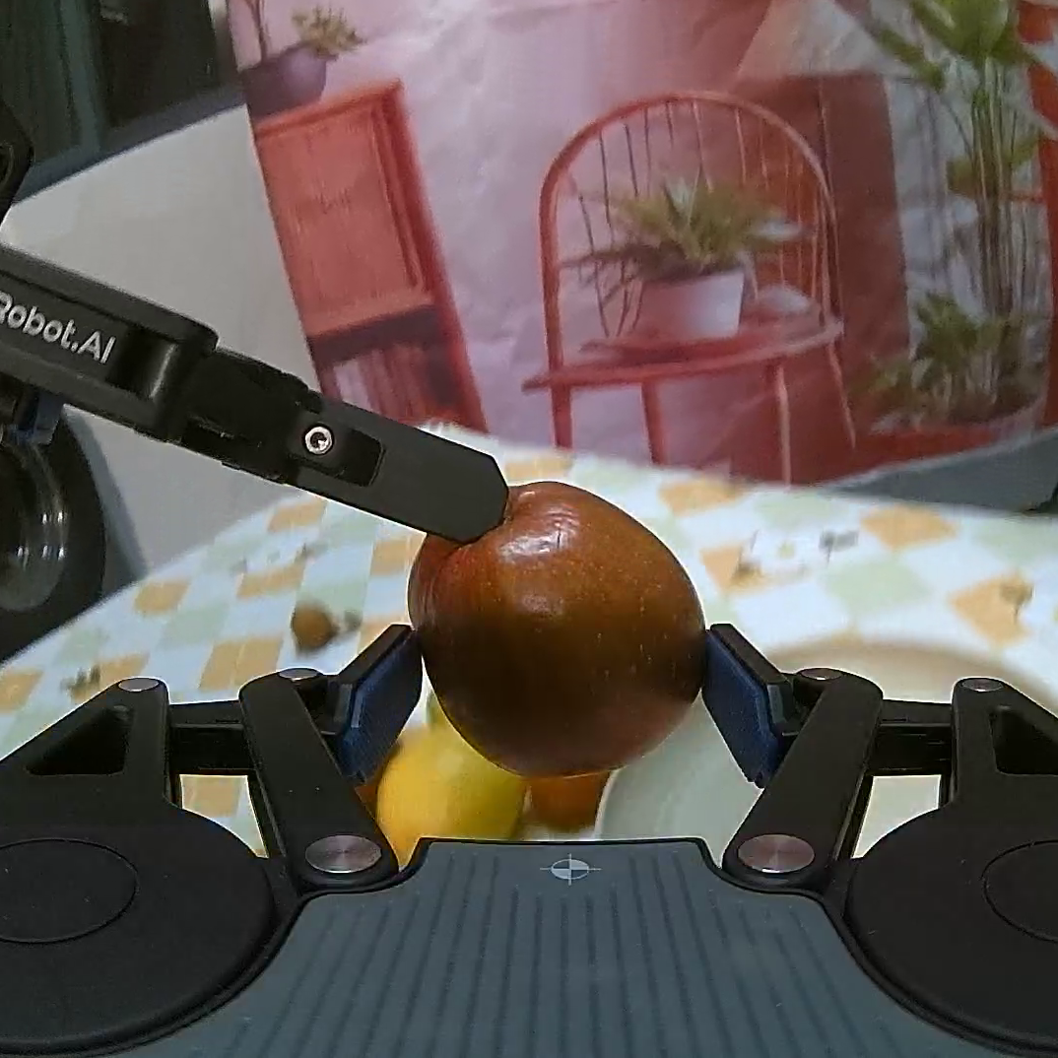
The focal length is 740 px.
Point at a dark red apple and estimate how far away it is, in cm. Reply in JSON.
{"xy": [559, 628], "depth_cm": 12.0}
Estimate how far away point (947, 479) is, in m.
1.108
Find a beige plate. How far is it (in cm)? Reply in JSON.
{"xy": [685, 788], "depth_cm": 28.1}
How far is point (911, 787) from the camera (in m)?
0.236
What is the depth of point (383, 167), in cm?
86.8
